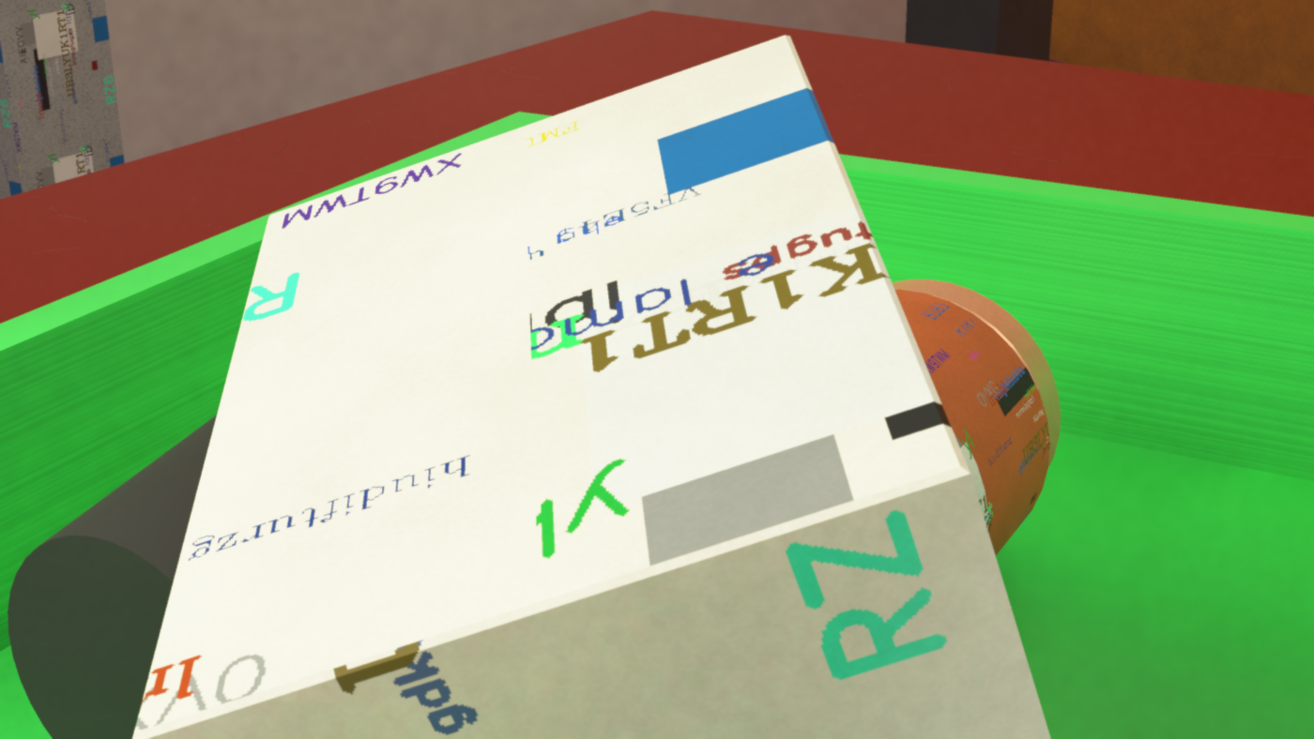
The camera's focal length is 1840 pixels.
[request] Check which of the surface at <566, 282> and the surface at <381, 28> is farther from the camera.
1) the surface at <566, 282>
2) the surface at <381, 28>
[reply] 2
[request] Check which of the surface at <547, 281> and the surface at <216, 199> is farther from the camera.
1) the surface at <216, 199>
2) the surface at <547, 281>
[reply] 1
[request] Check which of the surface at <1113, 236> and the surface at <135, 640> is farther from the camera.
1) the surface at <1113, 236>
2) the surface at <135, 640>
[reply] 1
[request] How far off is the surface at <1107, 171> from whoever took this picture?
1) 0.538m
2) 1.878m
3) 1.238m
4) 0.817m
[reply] 4
